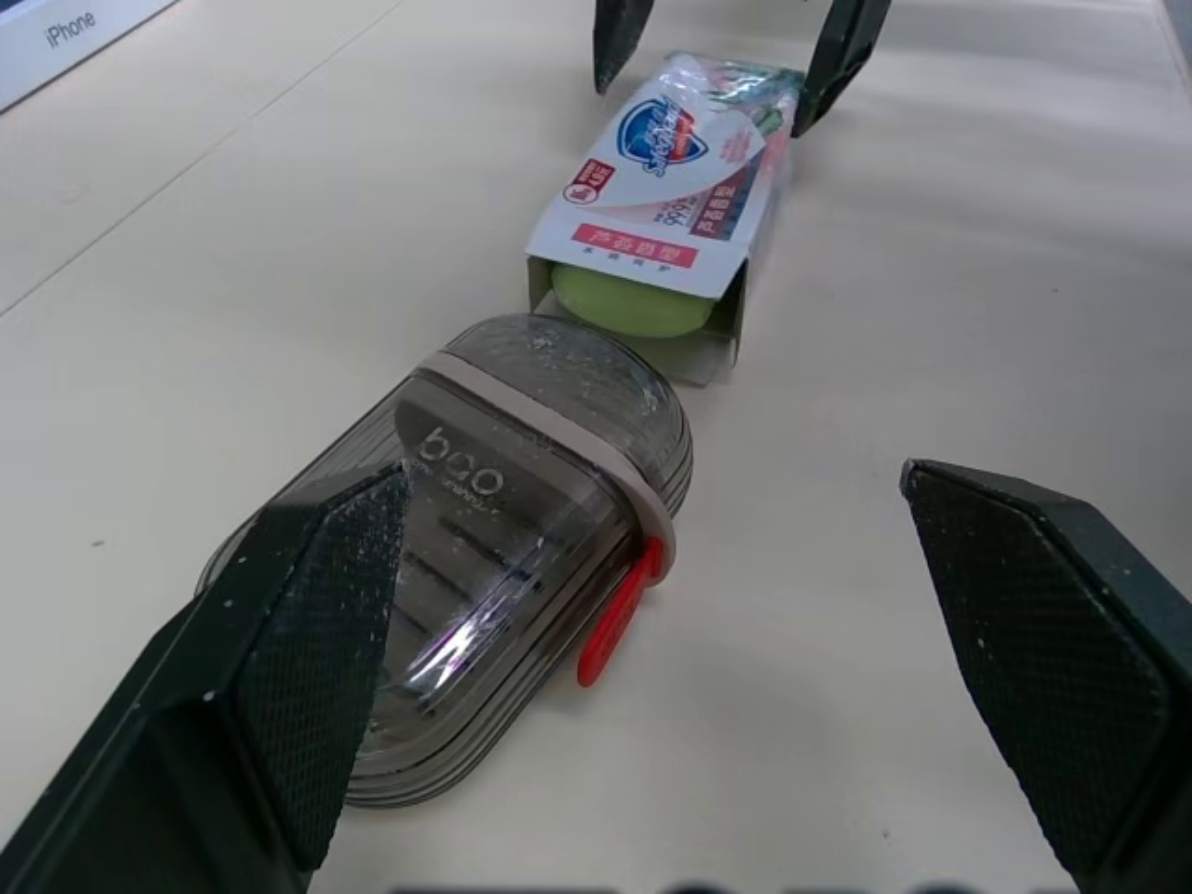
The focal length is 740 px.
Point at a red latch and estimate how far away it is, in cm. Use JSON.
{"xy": [643, 576], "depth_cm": 15.1}
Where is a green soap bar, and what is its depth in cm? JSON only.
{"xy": [623, 306], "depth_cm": 20.0}
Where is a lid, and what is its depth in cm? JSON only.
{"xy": [863, 28], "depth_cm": 25.1}
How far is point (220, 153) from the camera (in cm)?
29.3
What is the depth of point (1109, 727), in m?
0.063
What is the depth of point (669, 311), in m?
0.196
